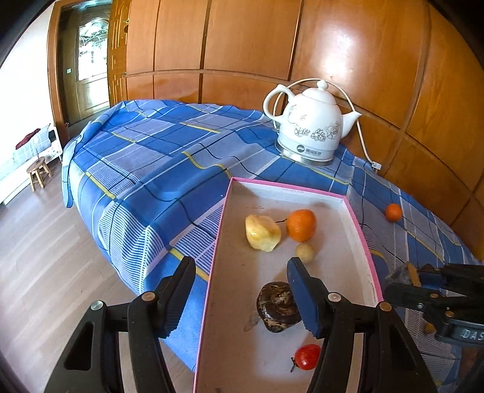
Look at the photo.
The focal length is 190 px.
To get the yellow peeled fruit near 263,232 over to the red tomato near 306,356, would it have to move closer to the camera or farther from the camera?
[a] farther
[b] closer
-> [b]
Judging by depth from the camera, is the red tomato near 306,356 farther or closer than the small pale ball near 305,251?
[a] farther
[b] closer
-> [b]
Ignoring horizontal offset, is the small pale ball down or up from the red tomato near 306,356 in the frame?
[a] up
[b] down
-> [a]
Is the gripper opening of 0.8in too narrow to fit around the yellow peeled fruit near 263,232?
[a] No
[b] Yes
-> [b]
In the image, is the red tomato near 306,356 down or up with respect to the yellow peeled fruit near 263,232?
[a] down
[b] up
-> [a]
